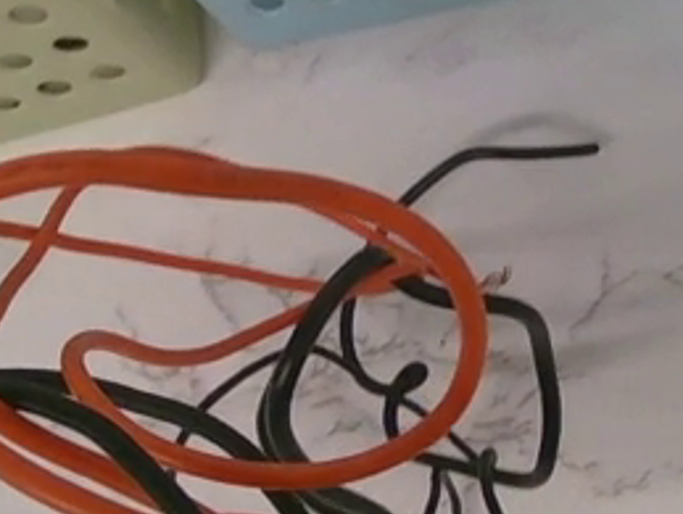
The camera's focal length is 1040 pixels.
- Distance of point (365, 172) from camera < 20 centimetres? Return a boolean.
= False
- If I'm looking through this camera, how far away is point (230, 93) in cm? Digits only.
= 25.8
- Of the two, point (605, 478) and point (491, 83), which is closest to the camera?
= point (605, 478)
- For this photo, is point (639, 251) or point (119, 367) closer to the camera?
= point (639, 251)
